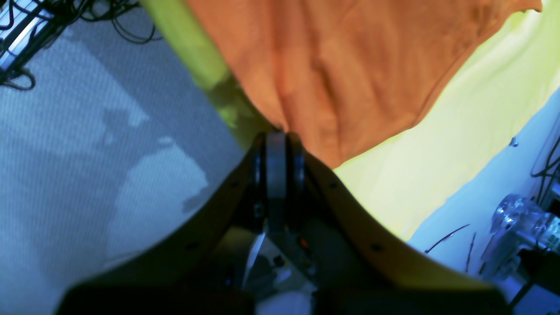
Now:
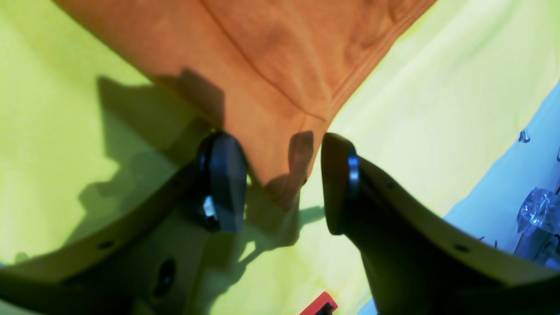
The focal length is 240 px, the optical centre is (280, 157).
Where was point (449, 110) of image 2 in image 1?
[482, 105]
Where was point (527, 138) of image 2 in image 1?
[516, 143]
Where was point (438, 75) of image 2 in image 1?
[484, 77]
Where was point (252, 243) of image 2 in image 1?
hidden
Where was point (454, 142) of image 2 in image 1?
[478, 131]
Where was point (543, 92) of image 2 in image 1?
[532, 110]
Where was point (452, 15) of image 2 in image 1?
[502, 39]
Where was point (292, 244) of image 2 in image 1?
hidden
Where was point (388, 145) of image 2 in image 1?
[448, 119]
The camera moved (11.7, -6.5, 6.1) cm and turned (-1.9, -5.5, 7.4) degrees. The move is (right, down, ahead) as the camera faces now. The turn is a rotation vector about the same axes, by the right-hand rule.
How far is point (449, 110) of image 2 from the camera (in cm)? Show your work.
Same point in image 1: (482, 105)
Lens distortion: small
Corrected for the turn = (482, 105) rotated by (1.9, 5.5, -7.4) degrees = (517, 62)
Shift in x = 517 - 449 = 68 px
Pixels from centre = 517 - 280 = 237 px
Depth = (focal length × move right - pixels from centre × move ahead) / shift = (240 × 11.7 - 237 × 6.1) / 68 = (2808 - 1445.7) / 68 = 1362.3 / 68 = 20.0 cm
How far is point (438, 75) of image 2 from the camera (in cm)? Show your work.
Same point in image 1: (484, 77)
Lens distortion: small
Corrected for the turn = (484, 77) rotated by (1.9, 5.5, -7.4) degrees = (516, 30)
Shift in x = 516 - 438 = 78 px
Pixels from centre = 516 - 280 = 236 px
Depth = (focal length × move right - pixels from centre × move ahead) / shift = (240 × 11.7 - 236 × 6.1) / 78 = (2808 - 1439.6) / 78 = 1368.4 / 78 = 17.5 cm
